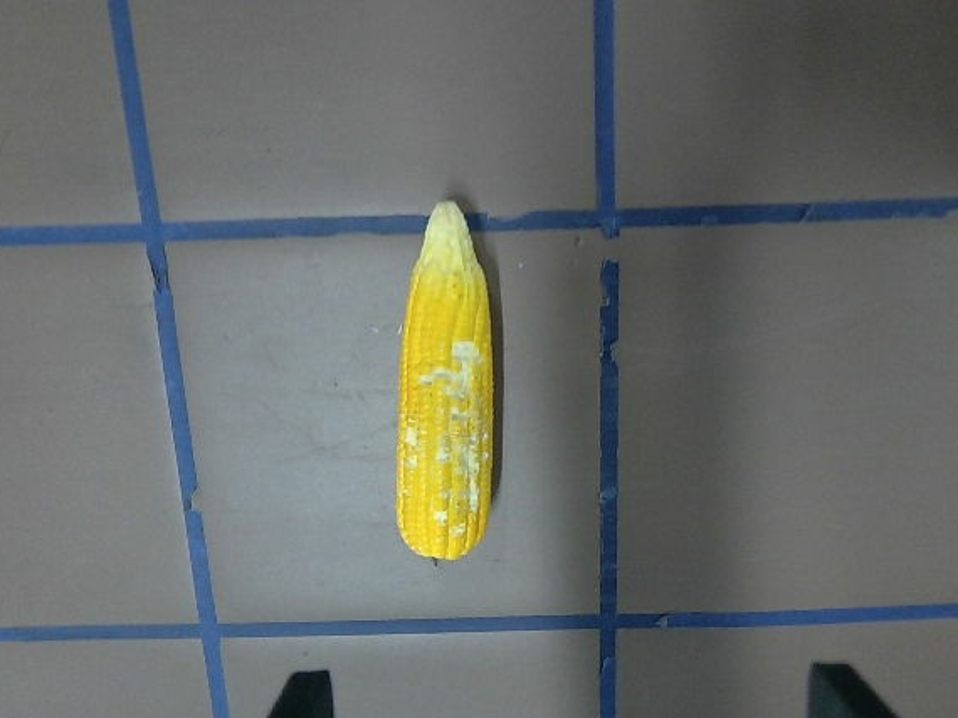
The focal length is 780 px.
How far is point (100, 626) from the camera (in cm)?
47.1
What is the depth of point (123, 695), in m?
0.48
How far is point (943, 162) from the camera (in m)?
0.40
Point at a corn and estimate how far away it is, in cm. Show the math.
Position in the image: (444, 385)
Opposite edges: (442, 559), (449, 202)
Size in the image = √((449 - 442)² + (559 - 202)²) = 357 px
Real size ≈ 18.1 cm
Depth = focal length × real size / size in the image = 780 × 18.1 / 357 = 39.5 cm
